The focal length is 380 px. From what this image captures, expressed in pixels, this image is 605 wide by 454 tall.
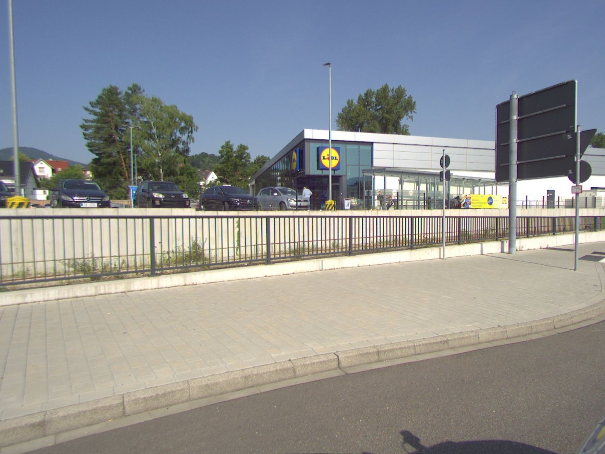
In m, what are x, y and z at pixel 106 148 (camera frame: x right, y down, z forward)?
(-34.77, -13.38, 68.23)

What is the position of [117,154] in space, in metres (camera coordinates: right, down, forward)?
(-35.32, -13.27, 73.57)

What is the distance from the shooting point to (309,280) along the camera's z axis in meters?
7.71

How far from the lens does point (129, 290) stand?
6.78 meters

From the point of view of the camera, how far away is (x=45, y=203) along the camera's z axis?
44.4 feet

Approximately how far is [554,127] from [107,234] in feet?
53.3

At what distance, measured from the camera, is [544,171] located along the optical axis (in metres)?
12.4

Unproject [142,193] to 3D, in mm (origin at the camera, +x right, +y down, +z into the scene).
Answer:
(-6380, -1282, 15304)

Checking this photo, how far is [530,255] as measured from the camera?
1247cm

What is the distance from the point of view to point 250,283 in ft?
24.6

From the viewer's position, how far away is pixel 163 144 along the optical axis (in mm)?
72197

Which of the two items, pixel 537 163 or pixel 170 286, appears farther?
pixel 537 163

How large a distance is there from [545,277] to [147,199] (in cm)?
1558

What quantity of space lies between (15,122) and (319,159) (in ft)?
74.1

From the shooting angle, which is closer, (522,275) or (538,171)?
(522,275)

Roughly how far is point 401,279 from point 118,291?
5494 millimetres

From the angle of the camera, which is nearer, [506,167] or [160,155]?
[506,167]

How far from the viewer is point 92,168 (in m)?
76.0

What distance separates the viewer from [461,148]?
37.2m

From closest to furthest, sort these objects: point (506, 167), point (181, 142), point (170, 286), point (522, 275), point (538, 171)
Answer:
point (170, 286) < point (522, 275) < point (538, 171) < point (506, 167) < point (181, 142)

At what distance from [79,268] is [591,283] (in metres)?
13.1

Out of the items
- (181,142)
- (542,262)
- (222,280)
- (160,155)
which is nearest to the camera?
(222,280)

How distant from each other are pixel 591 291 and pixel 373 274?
4.25m
